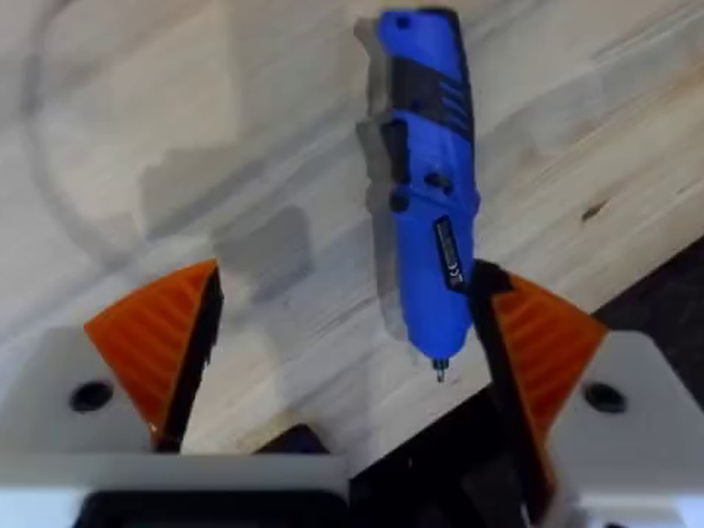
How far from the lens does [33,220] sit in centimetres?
27.0

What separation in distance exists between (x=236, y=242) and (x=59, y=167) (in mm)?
98

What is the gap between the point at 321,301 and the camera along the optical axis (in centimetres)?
33.7

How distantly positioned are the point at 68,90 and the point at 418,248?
198mm

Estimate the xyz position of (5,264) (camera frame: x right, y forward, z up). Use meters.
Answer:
(-0.180, 0.272, 0.000)

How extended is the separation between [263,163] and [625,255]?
0.278 metres

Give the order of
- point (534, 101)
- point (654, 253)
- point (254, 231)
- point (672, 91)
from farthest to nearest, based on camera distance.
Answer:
point (654, 253)
point (672, 91)
point (534, 101)
point (254, 231)

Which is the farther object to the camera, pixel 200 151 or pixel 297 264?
pixel 297 264

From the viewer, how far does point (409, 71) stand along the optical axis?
277mm

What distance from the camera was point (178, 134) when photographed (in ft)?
0.915

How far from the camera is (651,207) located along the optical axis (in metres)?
0.396

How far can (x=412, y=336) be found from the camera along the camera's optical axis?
33.7 cm

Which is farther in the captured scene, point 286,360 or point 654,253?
point 654,253

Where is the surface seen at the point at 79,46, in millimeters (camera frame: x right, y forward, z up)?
(-131, 252, 105)

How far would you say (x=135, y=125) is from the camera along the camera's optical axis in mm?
271

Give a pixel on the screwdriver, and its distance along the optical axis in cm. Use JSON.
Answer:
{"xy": [426, 175], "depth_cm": 29.0}

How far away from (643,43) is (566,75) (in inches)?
2.33

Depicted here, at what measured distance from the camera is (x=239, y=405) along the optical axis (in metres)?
0.344
